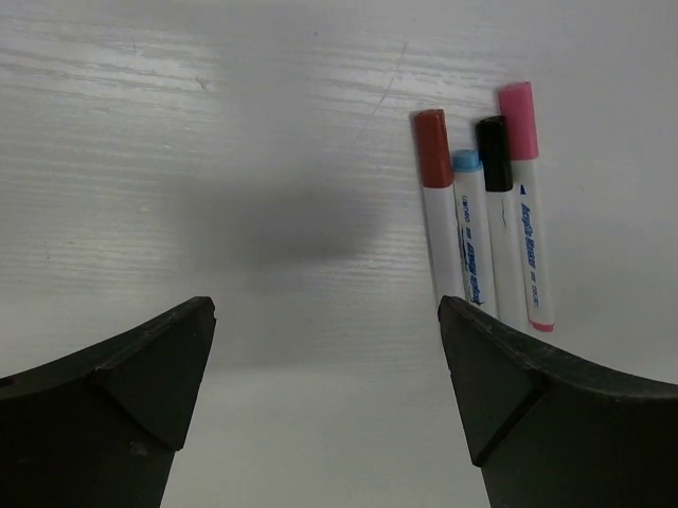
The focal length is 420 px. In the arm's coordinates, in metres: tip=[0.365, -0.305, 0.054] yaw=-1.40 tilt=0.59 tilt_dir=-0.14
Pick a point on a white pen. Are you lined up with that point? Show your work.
White pen: at (491, 129)
Where the gripper would land: (311, 270)
Offset right in the image ≈ 0.074 m
Offset up in the image ≈ 0.059 m
Image right, in the arm's axes = (cos(yaw), sin(yaw)) = (cos(-1.40), sin(-1.40)) = (0.170, -0.985)
Image up, in the arm's axes = (-sin(yaw), cos(yaw)) = (0.985, 0.170)
Move = offset right × image right + offset up × image up = 0.074 × (0.170, -0.985) + 0.059 × (0.985, 0.170) = (0.071, -0.063) m
New position = tip + move = (0.365, -0.305) + (0.071, -0.063) = (0.436, -0.368) m
Length of the move = √(0.071² + (-0.063)²) = 0.095 m
Lined up (within 0.02 m)? 0.095 ≥ 0.02, so no
